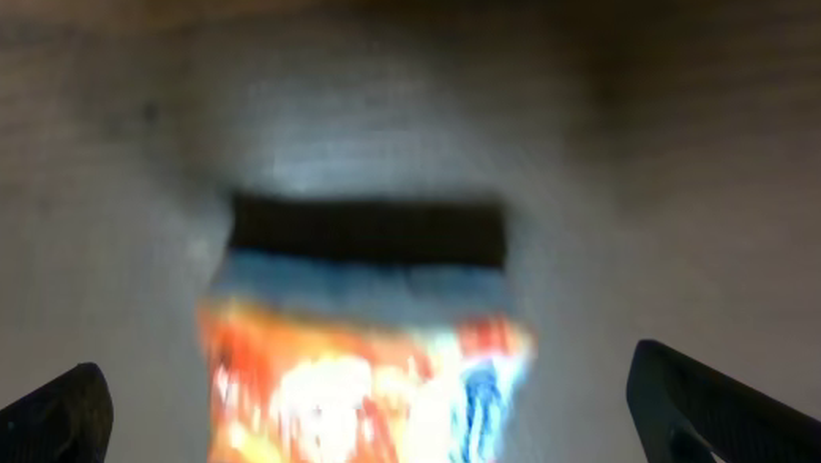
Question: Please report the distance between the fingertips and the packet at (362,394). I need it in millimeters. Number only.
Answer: 15

